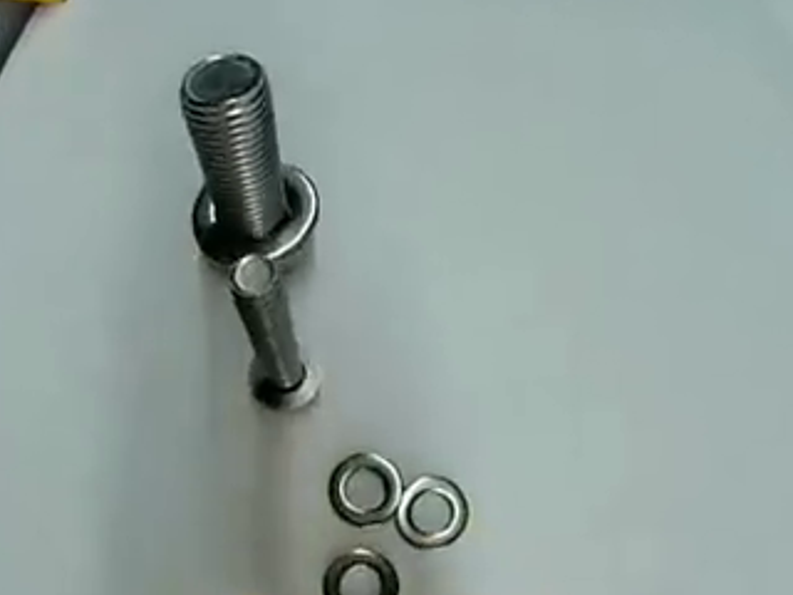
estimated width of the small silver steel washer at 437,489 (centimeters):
2
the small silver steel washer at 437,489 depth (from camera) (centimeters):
14
